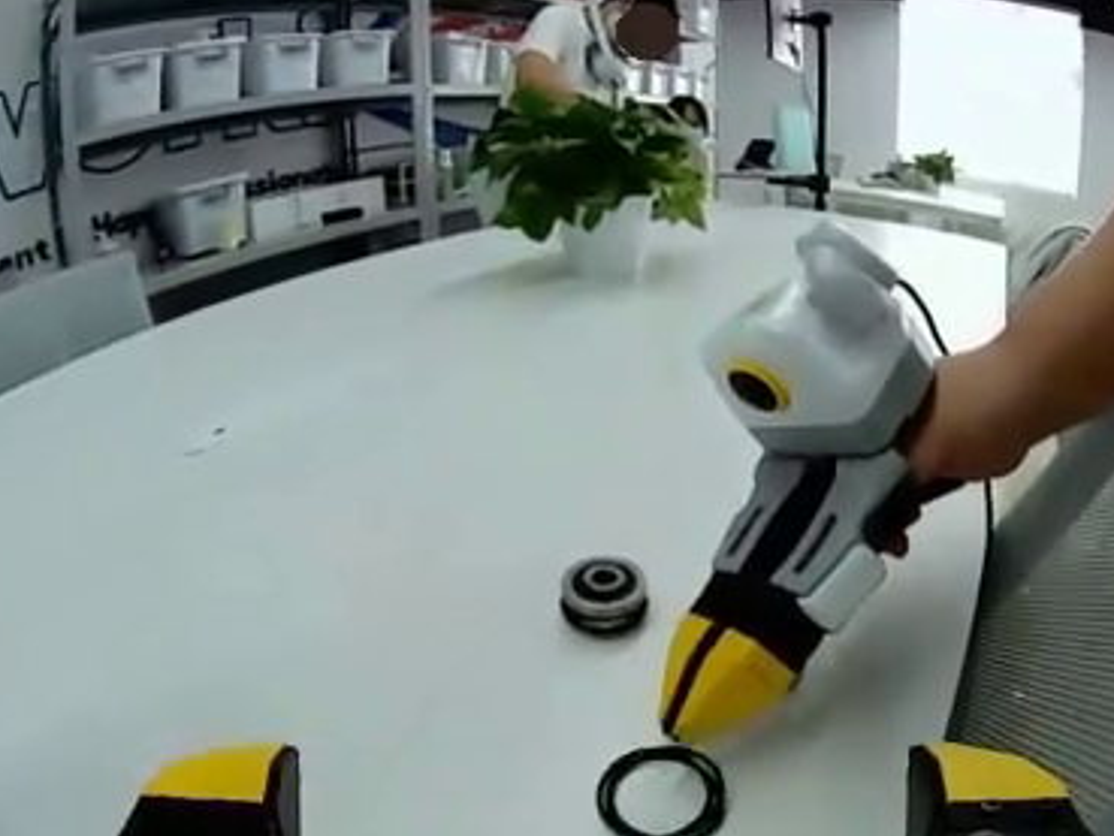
- the wheel near (605,596) breadth: 42 mm
